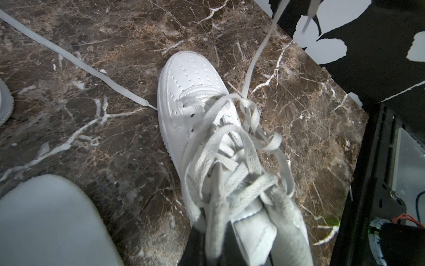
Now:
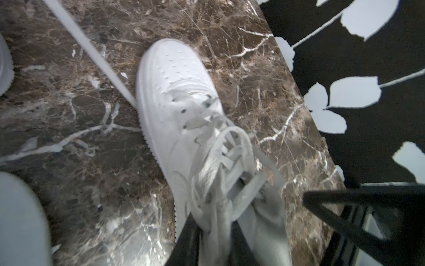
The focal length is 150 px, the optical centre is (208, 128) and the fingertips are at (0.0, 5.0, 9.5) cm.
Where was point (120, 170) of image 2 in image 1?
[124, 150]
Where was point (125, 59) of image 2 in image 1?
[100, 57]
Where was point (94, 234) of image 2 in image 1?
[118, 205]
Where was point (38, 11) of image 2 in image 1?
[15, 43]
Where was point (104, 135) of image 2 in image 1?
[102, 125]
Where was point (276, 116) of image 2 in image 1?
[264, 62]
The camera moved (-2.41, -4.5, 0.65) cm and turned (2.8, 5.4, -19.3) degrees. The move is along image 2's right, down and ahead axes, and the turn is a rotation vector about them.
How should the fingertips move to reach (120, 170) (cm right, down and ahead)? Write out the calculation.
In image 1: (124, 150)
Lens distortion: small
Without the rotation = (124, 150) rotated by (-2.8, -5.4, 19.3) degrees = (100, 126)
Parallax in y = 126 - 170 = -44 px
Pixels from centre = 126 - 128 = -2 px
Depth = (focal length * move down - pixels from centre * move ahead) / parallax = (150 * (-4.5) - (-2) * 0.65) / (-44) = (-675 - (-1.3)) / (-44) = -673.7 / (-44) = 15.3 cm
Right of the camera ≈ -9.0 cm
Down from the camera ≈ 4.0 cm
From the fingertips = (right, down, depth) - fingertips = (-9.0, 4.0, 15.3) - (0.0, 5.0, 9.5) = (-9.0, -1.0, 5.8) cm
Between the fingers? no
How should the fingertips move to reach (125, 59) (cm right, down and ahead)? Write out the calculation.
In image 1: (100, 57)
Lens distortion: small
Without the rotation = (100, 57) rotated by (-2.8, -5.4, 19.3) degrees = (111, 26)
Parallax in y = 26 - 59 = -33 px
Pixels from centre = 26 - 128 = -102 px
Depth = (focal length * move down - pixels from centre * move ahead) / parallax = (150 * (-4.5) - (-102) * 0.65) / (-33) = (-675 - (-66.3)) / (-33) = -608.7 / (-33) = 18.4 cm
Right of the camera ≈ -10.2 cm
Down from the camera ≈ -8.0 cm
From the fingertips = (right, down, depth) - fingertips = (-10.2, -8.0, 18.4) - (0.0, 5.0, 9.5) = (-10.2, -13.0, 8.9) cm
Between the fingers? no
